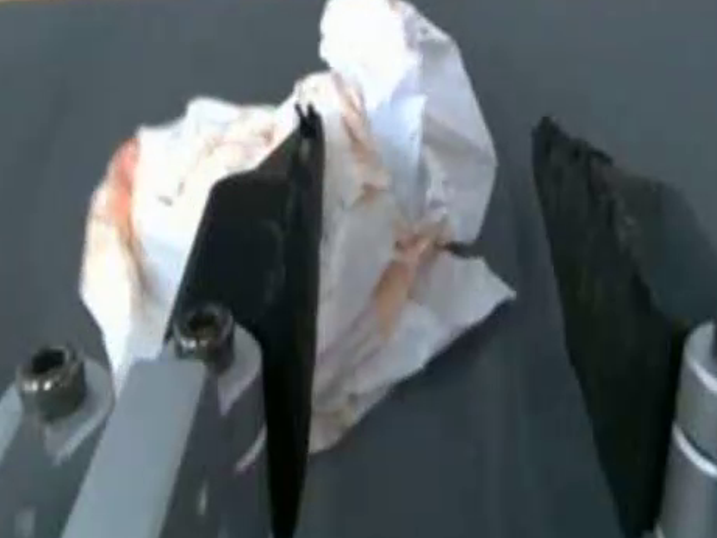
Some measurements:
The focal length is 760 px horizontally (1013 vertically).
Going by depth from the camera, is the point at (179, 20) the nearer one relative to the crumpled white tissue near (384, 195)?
no

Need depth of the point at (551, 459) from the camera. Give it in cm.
around 11.8 cm

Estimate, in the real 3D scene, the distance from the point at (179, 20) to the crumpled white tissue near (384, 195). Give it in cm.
around 8.5 cm

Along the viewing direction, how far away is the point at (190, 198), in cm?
around 12.6 cm

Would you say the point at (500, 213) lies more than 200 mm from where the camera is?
no

